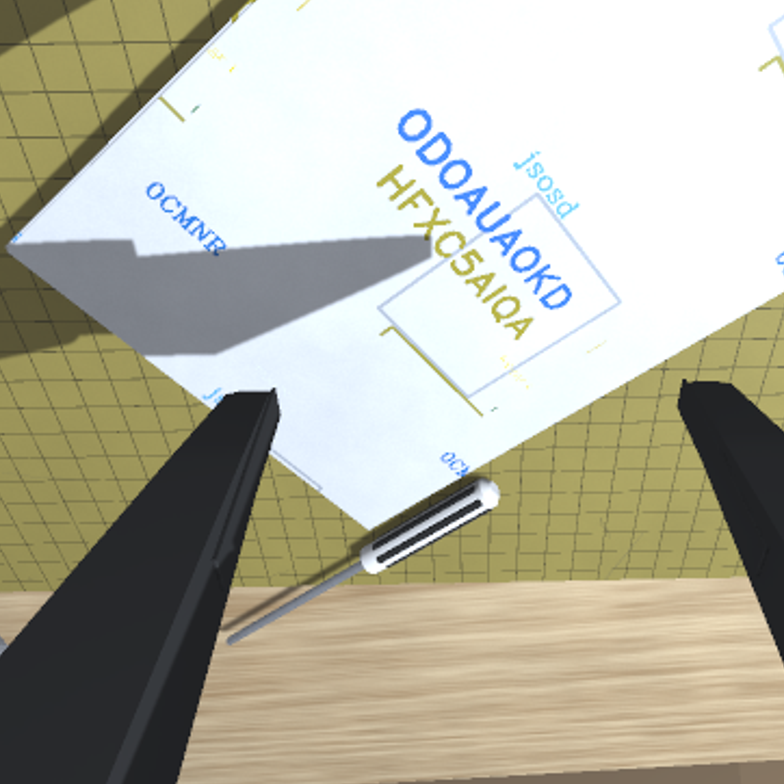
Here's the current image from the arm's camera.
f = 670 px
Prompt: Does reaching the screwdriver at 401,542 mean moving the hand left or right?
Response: left

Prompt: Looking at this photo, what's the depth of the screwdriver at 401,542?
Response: 0.260 m

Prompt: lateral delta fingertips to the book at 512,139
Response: 0.011 m to the right

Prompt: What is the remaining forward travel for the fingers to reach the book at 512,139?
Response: 0.079 m

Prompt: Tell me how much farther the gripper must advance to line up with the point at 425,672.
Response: 0.100 m

